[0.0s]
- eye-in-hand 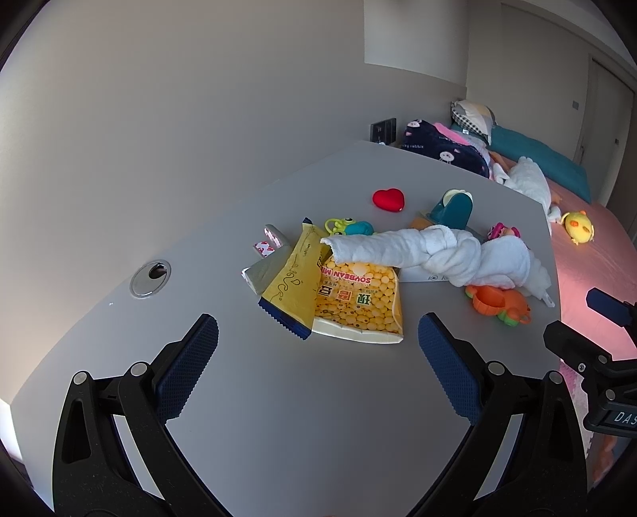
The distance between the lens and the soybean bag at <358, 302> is 21 centimeters.
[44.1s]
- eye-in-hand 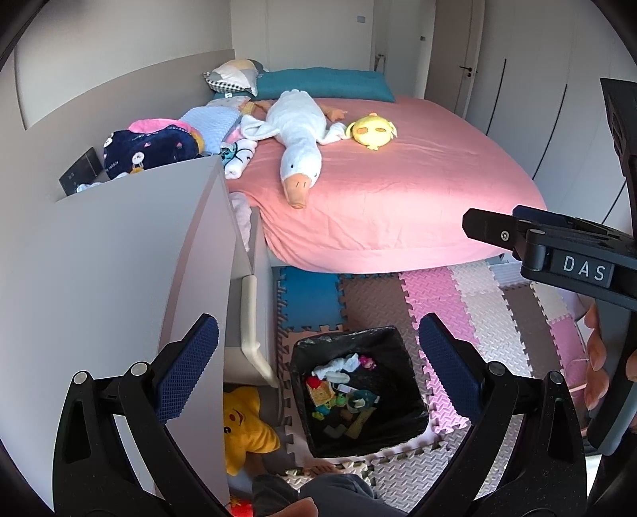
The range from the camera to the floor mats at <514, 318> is 91 centimeters.
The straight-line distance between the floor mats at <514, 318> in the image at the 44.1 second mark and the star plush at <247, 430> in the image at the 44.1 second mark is 126 centimeters.
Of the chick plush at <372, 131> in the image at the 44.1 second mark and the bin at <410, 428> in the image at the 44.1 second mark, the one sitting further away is the chick plush.
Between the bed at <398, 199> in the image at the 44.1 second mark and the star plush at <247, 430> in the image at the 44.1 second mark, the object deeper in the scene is the bed.
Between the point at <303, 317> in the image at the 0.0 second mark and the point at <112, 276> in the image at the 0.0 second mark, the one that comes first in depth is the point at <303, 317> in the image at the 0.0 second mark.
